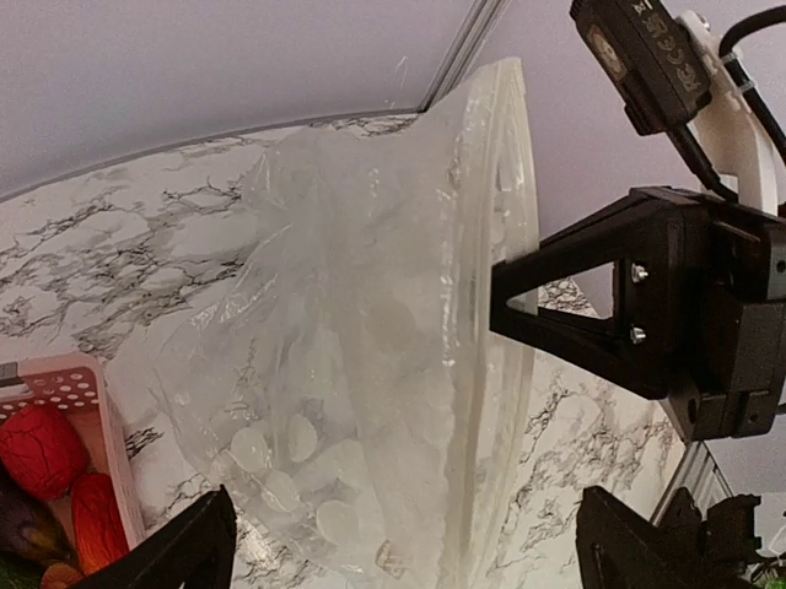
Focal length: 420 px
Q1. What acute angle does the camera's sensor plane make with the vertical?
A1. 51 deg.

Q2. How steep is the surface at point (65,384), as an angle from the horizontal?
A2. 87 deg.

